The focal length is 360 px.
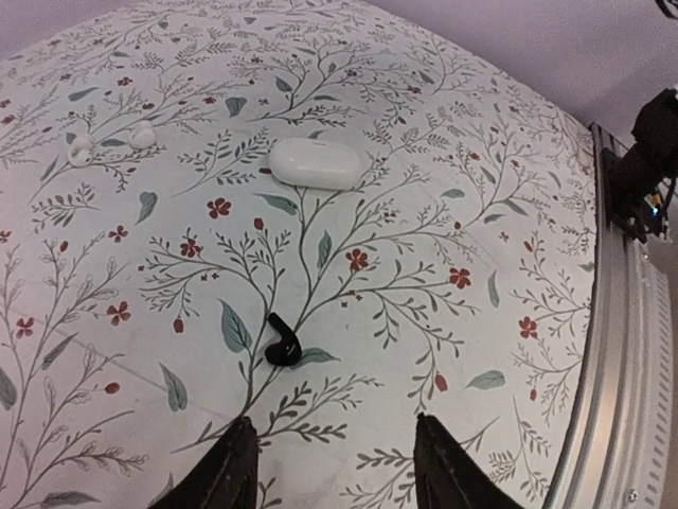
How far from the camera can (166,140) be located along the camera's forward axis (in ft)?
0.831

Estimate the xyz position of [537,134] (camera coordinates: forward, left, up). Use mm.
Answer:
(410, -266, 152)

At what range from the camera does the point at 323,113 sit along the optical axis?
313mm

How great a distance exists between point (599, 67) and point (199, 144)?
25.95 inches

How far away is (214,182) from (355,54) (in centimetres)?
28.3

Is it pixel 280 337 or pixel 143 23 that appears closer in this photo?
pixel 280 337

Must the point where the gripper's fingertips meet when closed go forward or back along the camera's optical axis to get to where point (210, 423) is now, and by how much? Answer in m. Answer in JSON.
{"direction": "forward", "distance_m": 0.060}

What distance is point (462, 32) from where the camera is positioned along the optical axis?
1.830 ft

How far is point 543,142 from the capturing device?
402 mm

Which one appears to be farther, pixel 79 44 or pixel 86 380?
pixel 79 44

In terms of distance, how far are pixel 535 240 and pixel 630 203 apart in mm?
222

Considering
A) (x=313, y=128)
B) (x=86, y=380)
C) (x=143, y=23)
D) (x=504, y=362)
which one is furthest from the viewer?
(x=143, y=23)

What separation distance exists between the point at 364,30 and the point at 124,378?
1.738 ft

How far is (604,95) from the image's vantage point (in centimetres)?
49.7

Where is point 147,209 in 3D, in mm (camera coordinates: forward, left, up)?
(213, 123, 26)

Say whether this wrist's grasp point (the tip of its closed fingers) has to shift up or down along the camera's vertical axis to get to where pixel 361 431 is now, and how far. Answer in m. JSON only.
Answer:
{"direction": "down", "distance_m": 0.040}

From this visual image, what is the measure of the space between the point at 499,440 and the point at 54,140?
15.36 inches

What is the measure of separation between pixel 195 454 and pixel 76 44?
0.474 metres

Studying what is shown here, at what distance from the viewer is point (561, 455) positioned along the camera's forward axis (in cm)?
17.5

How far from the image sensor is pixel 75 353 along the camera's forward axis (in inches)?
6.00

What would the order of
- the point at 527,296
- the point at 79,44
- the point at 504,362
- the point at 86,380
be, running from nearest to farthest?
1. the point at 86,380
2. the point at 504,362
3. the point at 527,296
4. the point at 79,44

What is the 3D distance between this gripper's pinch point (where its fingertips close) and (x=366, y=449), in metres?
0.085

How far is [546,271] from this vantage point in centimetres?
26.3

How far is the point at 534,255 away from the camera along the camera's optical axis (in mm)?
272

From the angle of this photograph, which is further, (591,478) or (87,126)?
(87,126)

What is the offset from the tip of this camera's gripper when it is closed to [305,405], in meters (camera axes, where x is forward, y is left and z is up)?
(0.076, 0.015, -0.026)

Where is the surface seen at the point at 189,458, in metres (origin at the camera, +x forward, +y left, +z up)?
(0.141, 0.069, -0.098)
